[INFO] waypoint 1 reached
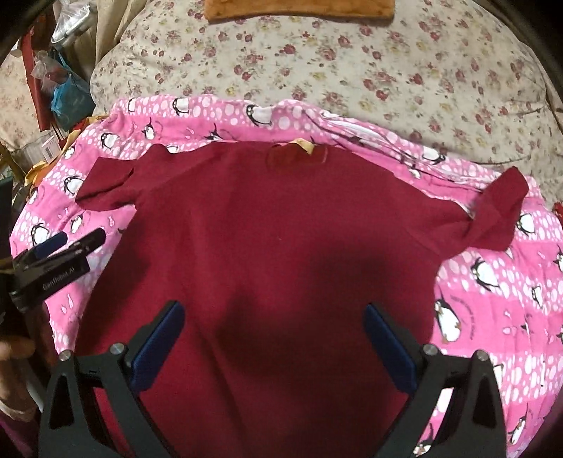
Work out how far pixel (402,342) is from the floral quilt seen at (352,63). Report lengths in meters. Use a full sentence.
The distance from pixel (402,342) to the floral quilt seen at (352,63) is 0.438 metres.
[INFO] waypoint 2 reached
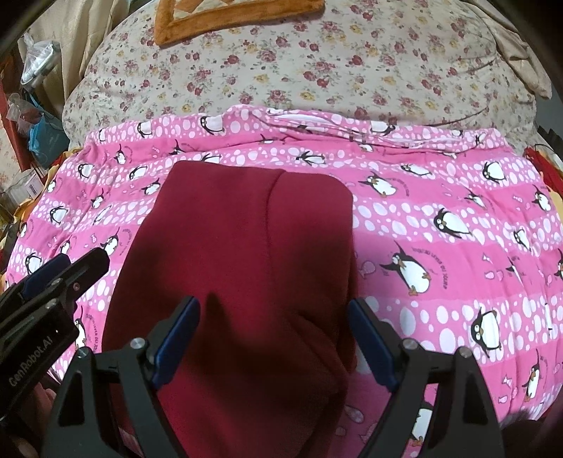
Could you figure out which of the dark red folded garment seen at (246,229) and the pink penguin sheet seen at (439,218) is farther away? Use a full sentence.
Ranking the dark red folded garment seen at (246,229) and the pink penguin sheet seen at (439,218) by depth, the farther comes out as the pink penguin sheet.
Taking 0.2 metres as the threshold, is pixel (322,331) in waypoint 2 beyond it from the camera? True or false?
False.
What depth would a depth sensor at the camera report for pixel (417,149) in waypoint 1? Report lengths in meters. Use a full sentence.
Pixel (417,149) in waypoint 1 lies at roughly 0.283 metres from the camera.
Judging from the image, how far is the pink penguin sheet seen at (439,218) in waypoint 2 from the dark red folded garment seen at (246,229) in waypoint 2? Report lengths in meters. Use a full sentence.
The pink penguin sheet seen at (439,218) in waypoint 2 and the dark red folded garment seen at (246,229) in waypoint 2 sit about 0.233 metres from each other.
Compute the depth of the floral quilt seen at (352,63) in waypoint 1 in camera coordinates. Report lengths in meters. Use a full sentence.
The estimated depth of the floral quilt seen at (352,63) in waypoint 1 from the camera is 0.280 metres.
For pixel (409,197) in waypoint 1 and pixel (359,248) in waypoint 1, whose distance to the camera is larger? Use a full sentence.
When pixel (409,197) in waypoint 1 and pixel (359,248) in waypoint 1 are compared by camera distance, the farther is pixel (409,197) in waypoint 1.
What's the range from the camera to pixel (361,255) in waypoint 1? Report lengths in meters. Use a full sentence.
The camera's distance to pixel (361,255) in waypoint 1 comes out to 0.199 metres.
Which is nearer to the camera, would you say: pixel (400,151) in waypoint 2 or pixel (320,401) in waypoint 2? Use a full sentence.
Weighing pixel (400,151) in waypoint 2 against pixel (320,401) in waypoint 2 for camera distance, the nearer is pixel (320,401) in waypoint 2.
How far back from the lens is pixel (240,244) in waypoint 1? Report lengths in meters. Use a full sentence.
The distance between the lens and pixel (240,244) in waypoint 1 is 0.216 metres.
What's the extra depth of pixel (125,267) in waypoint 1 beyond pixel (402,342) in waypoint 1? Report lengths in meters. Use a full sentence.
From the viewpoint, pixel (125,267) in waypoint 1 is farther than pixel (402,342) in waypoint 1 by approximately 0.134 metres.
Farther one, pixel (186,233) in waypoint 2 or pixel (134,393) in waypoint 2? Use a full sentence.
Checking pixel (186,233) in waypoint 2 against pixel (134,393) in waypoint 2, the farther from the camera turns out to be pixel (186,233) in waypoint 2.
